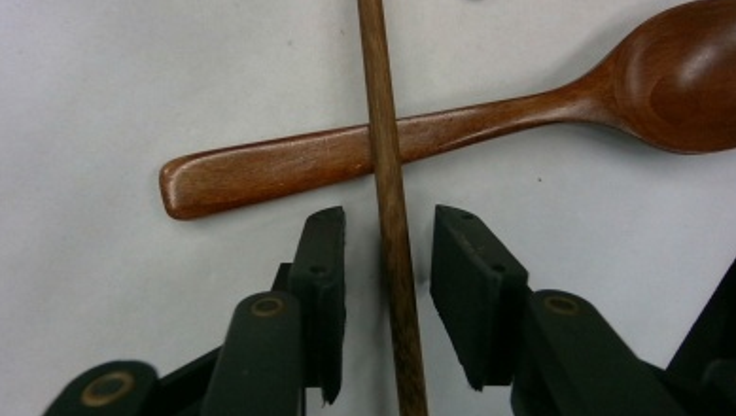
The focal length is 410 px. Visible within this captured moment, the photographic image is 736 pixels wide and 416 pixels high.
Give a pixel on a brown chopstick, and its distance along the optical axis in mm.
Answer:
(390, 220), 90 mm

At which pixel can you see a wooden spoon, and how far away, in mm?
(523, 114), 105 mm

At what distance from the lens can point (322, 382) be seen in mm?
71

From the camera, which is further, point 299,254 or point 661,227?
point 661,227

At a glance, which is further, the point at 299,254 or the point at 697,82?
the point at 697,82

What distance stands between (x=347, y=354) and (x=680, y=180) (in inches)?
4.33

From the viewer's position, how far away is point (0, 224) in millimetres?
97

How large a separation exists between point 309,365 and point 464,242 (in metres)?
0.04

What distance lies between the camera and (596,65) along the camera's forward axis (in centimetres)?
11.1

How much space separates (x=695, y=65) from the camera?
0.11 meters

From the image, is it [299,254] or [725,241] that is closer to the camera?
[299,254]

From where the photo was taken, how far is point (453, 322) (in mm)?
86

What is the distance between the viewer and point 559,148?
0.389 ft

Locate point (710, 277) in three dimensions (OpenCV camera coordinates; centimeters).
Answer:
(10.2, 2.1, 12.5)

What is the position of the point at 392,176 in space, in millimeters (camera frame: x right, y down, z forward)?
(6, -8, 103)

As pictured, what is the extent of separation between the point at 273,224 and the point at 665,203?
0.11 m

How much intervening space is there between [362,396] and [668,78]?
11.7 centimetres

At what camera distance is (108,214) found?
10.1cm

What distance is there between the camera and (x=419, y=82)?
0.11 meters
